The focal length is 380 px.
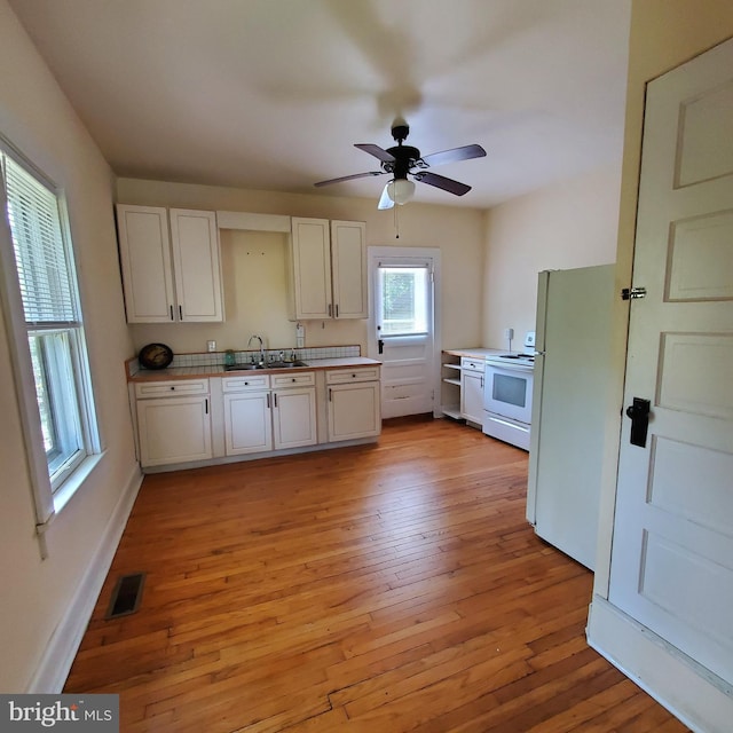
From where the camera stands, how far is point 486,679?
1.50 meters

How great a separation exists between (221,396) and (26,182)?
220 cm

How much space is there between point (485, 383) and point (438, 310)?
3.97 ft

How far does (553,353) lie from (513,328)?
2652 millimetres

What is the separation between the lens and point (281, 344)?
434cm

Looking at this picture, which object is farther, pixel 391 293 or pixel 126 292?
pixel 391 293

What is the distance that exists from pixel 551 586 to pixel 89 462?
2.62 meters

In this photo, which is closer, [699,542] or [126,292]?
[699,542]

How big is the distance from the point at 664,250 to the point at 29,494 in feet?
8.03

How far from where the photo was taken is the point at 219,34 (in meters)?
1.79

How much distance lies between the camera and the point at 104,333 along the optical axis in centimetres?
270

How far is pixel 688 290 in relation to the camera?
4.19 feet

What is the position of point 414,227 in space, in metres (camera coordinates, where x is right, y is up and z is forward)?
(0.60, 1.75, 4.79)

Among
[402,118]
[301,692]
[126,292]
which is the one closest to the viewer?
[301,692]

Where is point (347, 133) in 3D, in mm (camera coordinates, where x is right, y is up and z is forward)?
(-139, 1716, 2805)

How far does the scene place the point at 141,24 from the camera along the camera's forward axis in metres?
1.72

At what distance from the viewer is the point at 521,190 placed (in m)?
4.28

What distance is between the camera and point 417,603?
1895 millimetres

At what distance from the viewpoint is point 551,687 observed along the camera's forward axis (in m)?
1.46

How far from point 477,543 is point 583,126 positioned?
300cm

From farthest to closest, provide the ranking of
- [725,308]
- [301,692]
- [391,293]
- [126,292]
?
[391,293]
[126,292]
[301,692]
[725,308]

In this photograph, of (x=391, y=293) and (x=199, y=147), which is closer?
(x=199, y=147)

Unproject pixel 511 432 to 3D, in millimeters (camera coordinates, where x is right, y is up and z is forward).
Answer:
(1519, -691, 3994)
